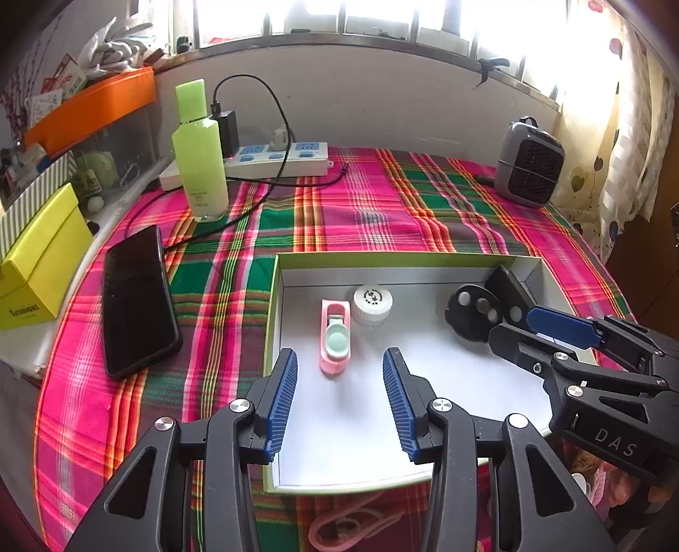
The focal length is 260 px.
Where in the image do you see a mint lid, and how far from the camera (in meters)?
(335,338), 0.150 meters

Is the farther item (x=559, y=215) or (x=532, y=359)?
(x=559, y=215)

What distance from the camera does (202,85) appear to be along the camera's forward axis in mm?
160

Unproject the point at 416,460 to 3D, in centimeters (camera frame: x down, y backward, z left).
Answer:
(5.2, -6.5, -2.4)

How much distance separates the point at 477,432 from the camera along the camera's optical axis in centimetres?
6.6

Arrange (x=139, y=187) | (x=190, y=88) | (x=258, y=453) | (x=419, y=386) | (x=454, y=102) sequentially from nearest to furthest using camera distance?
(x=258, y=453) → (x=419, y=386) → (x=190, y=88) → (x=139, y=187) → (x=454, y=102)

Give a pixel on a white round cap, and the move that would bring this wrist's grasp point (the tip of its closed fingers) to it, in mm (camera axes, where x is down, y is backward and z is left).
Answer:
[372,304], offset (-25, -41, -22)

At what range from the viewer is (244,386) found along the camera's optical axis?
5.91 inches

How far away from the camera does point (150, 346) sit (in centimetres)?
15.0

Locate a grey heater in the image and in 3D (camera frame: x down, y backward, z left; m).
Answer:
(528,163), at (-0.188, -0.283, -0.283)

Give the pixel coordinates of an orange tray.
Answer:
(93, 105)

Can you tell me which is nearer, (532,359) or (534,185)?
(532,359)

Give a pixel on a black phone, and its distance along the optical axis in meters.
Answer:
[138, 302], 0.171 meters

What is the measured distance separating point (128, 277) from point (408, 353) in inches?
9.80

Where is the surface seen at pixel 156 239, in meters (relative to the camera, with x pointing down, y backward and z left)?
(-0.050, -0.214, 0.184)

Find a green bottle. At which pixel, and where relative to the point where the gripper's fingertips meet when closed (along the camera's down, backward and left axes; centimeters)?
(199, 152), offset (-16.4, -6.9, 13.3)

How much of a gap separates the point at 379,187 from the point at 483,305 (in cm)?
21.4

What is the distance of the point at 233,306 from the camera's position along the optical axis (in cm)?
18.7

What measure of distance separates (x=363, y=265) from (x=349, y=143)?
1.314 ft

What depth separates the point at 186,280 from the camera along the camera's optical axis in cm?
20.2

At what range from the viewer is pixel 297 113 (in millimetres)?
418

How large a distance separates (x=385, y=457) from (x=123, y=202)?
19.03 inches

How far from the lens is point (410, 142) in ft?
1.575
